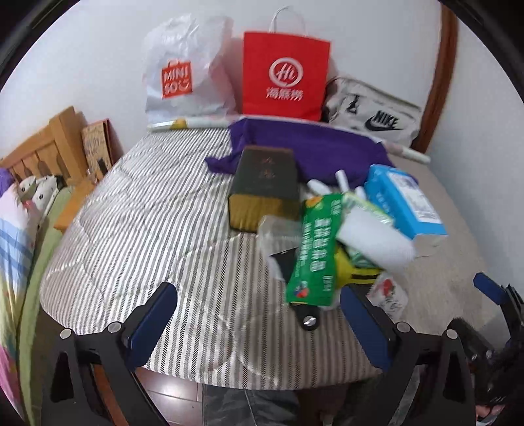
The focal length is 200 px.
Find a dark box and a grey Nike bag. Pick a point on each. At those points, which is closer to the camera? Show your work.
Dark box: at (265, 187), depth ≈ 21.7 cm
Grey Nike bag: at (373, 115), depth ≈ 44.2 cm
Comparison: 21.7 < 44.2
Closer to the camera: dark box
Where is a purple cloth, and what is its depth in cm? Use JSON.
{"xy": [305, 147], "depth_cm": 41.8}
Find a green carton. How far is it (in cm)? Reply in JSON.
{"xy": [314, 249], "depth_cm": 20.2}
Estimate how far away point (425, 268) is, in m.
0.23
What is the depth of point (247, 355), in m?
0.16
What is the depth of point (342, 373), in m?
0.15
